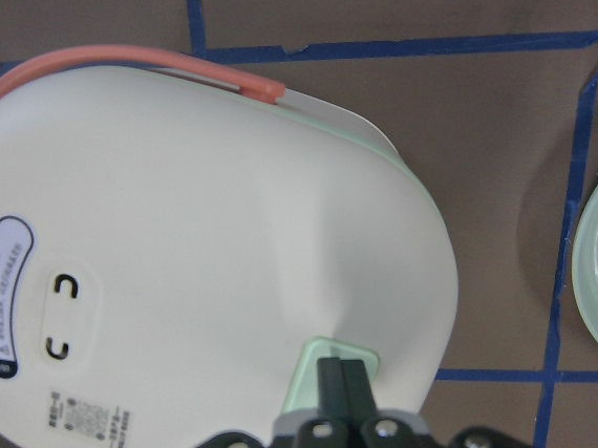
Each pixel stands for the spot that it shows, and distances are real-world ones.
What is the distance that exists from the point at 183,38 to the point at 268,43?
5.5cm

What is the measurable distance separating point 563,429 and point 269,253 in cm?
34.4

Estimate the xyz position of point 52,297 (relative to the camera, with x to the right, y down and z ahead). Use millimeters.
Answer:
(-85, 25, 170)

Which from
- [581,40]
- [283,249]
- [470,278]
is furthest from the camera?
[470,278]

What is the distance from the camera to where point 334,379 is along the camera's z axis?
0.144 meters

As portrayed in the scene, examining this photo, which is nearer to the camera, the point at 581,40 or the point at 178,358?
the point at 178,358

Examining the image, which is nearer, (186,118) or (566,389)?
(186,118)

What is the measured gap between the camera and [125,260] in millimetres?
163

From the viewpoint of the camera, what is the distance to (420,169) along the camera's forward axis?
1.055ft

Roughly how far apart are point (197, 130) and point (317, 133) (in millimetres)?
39

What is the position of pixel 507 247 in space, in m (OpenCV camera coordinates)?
(0.144, 0.016, 0.333)

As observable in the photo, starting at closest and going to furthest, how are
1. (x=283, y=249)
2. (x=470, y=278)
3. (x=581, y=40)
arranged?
(x=283, y=249), (x=581, y=40), (x=470, y=278)

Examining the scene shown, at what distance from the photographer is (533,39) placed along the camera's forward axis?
0.944 feet

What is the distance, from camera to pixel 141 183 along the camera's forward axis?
15.8 centimetres

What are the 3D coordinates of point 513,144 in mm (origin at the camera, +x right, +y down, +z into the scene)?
(139, -52, 310)

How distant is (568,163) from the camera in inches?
12.20

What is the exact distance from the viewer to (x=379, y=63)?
0.990 ft

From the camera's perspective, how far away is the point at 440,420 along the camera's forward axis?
0.386m

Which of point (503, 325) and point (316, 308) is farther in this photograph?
point (503, 325)

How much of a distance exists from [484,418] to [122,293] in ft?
1.063

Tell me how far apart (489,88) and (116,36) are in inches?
9.48

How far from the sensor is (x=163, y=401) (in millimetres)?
174

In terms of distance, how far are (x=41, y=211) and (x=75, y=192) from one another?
0.046ft
